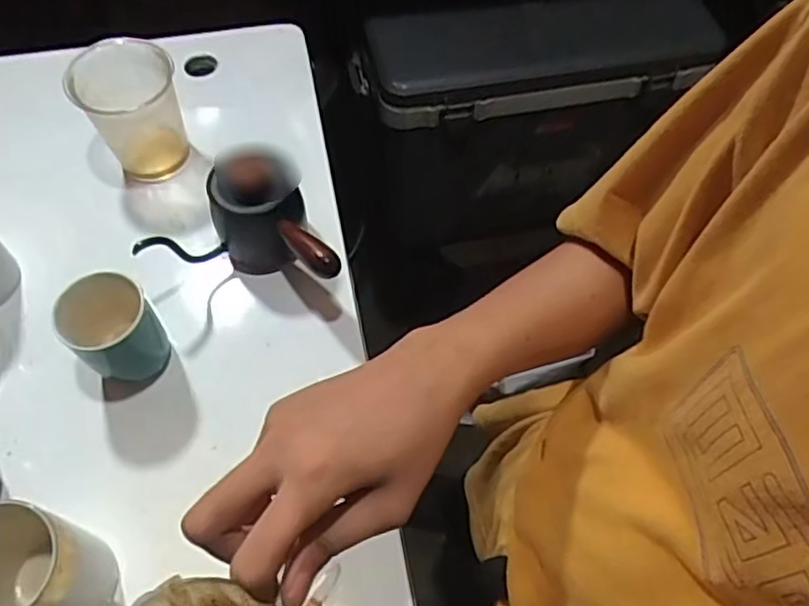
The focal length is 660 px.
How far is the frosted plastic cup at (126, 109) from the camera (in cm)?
61.0
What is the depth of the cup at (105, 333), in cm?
51.9
